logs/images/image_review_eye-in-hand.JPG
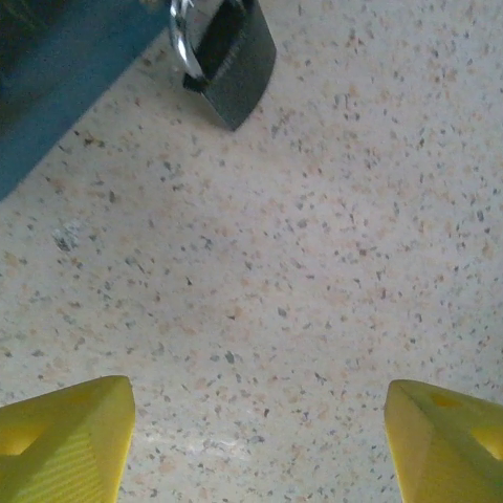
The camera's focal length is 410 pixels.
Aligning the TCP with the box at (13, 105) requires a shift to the left.
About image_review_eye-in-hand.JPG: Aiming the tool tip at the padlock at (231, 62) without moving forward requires 1 centimetre left and 7 centimetres up.
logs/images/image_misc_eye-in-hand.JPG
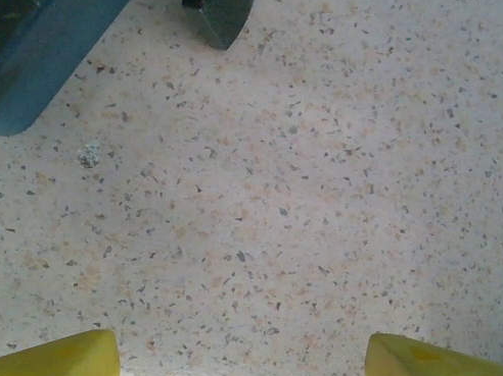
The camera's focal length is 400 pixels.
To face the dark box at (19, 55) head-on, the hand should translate 4 centimetres left and 6 centimetres up.
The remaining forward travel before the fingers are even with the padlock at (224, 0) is 8 centimetres.
